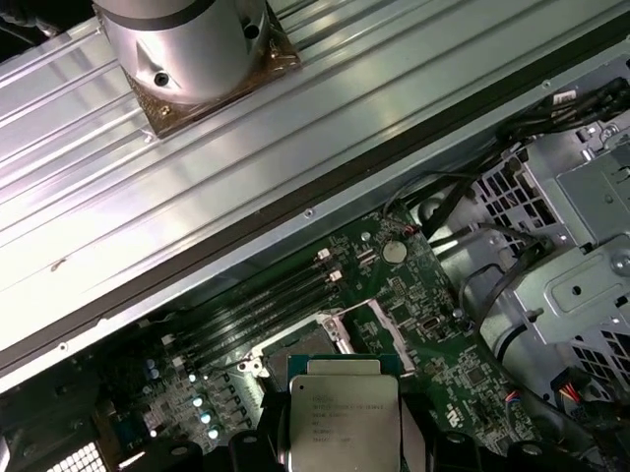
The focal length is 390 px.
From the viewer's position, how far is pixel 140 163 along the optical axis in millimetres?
381

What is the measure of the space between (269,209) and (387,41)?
0.930 feet

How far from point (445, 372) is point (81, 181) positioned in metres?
0.384

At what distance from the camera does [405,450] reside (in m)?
0.133

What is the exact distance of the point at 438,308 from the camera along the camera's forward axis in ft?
1.084

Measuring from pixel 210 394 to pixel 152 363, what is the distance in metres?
0.056

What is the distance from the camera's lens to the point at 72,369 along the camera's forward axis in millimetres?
266

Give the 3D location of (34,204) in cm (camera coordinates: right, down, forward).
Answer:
(-27.7, -3.7, 38.1)

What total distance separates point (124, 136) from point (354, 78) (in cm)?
23.6

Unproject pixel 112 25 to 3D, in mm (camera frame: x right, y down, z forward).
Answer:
(-158, -169, 300)

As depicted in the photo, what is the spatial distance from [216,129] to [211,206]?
0.078m

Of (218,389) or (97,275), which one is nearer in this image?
(218,389)

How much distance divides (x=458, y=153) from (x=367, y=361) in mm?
213

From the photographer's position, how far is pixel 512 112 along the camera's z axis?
0.196 m

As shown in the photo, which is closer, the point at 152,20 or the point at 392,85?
the point at 152,20

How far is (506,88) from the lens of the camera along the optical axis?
0.197 m

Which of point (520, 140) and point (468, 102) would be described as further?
point (520, 140)

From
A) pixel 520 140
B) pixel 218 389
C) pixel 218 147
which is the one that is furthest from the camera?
pixel 218 147

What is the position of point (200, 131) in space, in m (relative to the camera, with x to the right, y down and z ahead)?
(-0.113, -0.109, 0.382)

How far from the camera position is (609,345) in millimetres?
277

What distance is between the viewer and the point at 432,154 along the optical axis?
195 mm

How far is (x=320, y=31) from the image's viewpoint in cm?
39.1

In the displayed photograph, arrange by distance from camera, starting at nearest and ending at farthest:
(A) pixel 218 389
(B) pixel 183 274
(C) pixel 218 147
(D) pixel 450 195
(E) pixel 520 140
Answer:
(B) pixel 183 274
(E) pixel 520 140
(A) pixel 218 389
(D) pixel 450 195
(C) pixel 218 147
